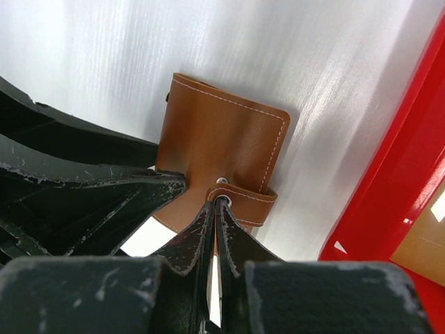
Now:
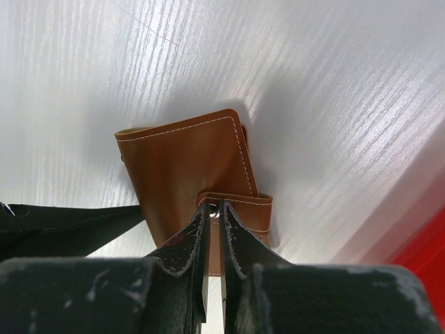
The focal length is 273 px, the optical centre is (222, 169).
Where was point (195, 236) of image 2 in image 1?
on the gripper
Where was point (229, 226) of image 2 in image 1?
on the gripper
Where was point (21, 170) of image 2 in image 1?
hidden
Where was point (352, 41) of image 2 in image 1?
out of view
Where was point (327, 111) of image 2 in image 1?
[296, 31]
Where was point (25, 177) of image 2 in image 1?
hidden
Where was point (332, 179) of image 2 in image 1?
[310, 99]
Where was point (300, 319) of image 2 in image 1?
on the gripper
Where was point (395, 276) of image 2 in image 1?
on the gripper
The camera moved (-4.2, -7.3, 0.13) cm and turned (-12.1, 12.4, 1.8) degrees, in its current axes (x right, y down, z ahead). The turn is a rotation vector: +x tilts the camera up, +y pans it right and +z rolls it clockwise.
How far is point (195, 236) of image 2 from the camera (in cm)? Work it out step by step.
Match in image 1: it moves with the camera, so can't triangulate
Estimated depth ≈ 9.4 cm
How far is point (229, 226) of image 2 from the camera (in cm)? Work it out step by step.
Match in image 1: it moves with the camera, so can't triangulate
Estimated depth ≈ 10.5 cm
